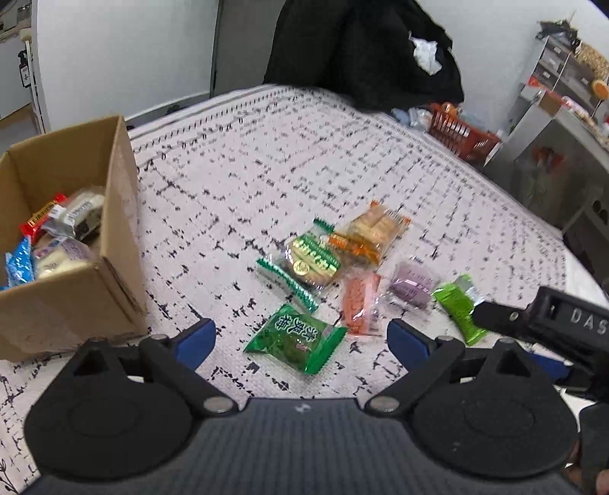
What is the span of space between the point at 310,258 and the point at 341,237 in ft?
0.102

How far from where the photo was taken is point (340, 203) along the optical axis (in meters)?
0.310

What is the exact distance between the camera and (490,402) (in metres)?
0.051

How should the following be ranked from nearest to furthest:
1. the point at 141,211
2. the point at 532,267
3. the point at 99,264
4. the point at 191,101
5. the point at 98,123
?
the point at 99,264 < the point at 98,123 < the point at 141,211 < the point at 532,267 < the point at 191,101

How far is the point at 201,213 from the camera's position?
0.269 metres

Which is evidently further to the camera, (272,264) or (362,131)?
(362,131)

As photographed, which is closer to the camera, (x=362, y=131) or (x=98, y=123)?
(x=98, y=123)

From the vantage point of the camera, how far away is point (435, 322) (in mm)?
226

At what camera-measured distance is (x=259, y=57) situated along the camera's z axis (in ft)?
3.529

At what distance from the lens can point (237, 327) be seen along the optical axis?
20.3 centimetres

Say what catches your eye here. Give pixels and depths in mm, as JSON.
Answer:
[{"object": "patterned cloth", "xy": [343, 152], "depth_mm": 378}, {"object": "dark green packet", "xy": [295, 339], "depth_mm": 175}, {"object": "cardboard box", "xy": [118, 236], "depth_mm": 149}]

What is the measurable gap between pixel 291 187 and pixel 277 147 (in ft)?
0.261

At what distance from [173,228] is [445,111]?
0.547 m

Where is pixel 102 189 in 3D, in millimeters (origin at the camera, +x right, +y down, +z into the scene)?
(-203, -65, 231)

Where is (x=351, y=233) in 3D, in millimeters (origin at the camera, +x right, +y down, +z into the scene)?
(42, -17, 235)

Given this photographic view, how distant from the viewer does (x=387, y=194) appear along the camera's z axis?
0.337 m

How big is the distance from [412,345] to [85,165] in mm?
331

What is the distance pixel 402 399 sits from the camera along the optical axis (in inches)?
2.41
